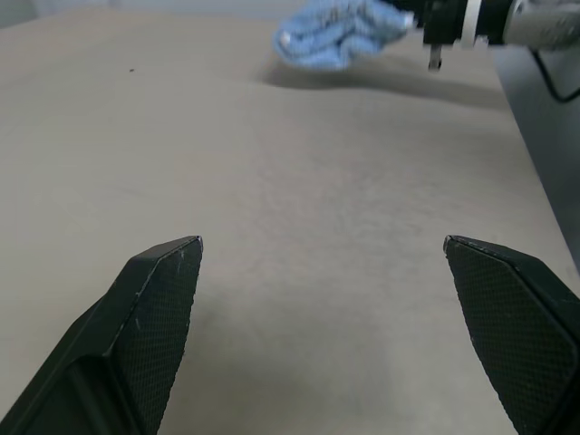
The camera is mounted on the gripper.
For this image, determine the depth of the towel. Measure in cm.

37.6 cm.

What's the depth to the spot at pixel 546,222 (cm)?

24.7 cm.

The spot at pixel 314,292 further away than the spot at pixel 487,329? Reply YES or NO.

YES.

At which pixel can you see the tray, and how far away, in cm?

No tray visible.

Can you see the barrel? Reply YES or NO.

NO.

